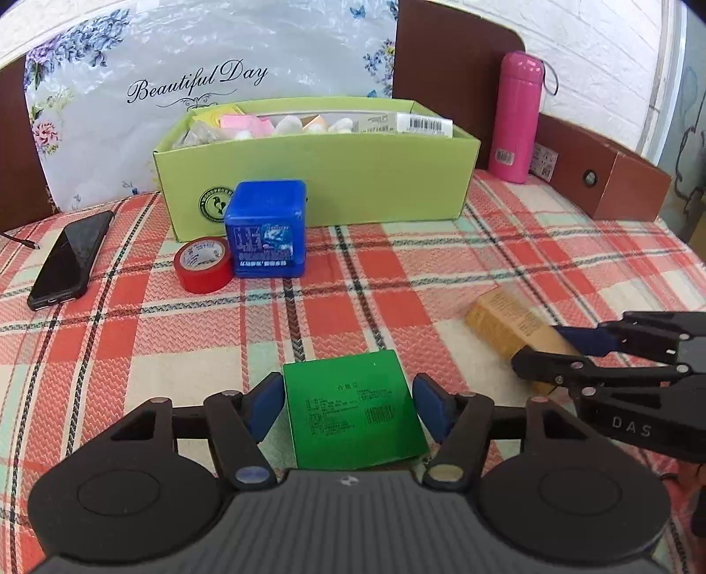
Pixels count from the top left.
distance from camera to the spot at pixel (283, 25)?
270 millimetres
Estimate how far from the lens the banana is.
not in view
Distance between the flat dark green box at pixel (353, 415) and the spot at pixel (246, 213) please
143 millimetres
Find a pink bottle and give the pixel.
(519, 117)
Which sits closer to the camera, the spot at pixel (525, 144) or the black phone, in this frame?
the black phone
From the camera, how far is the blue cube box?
209 millimetres
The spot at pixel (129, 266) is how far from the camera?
237 millimetres
